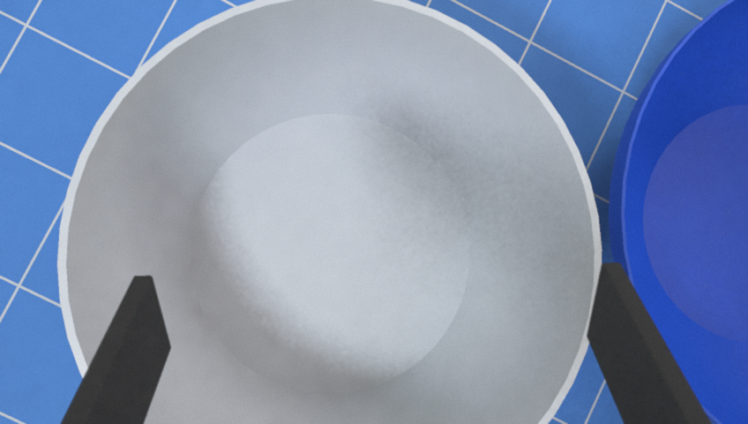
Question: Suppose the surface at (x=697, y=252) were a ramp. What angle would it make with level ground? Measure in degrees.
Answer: 0°.

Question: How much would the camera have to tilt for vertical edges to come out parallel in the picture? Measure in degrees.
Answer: 84°.

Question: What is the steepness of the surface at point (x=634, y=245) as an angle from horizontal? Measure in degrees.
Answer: 42°.

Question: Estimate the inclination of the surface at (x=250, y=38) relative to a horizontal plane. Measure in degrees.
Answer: 85°.

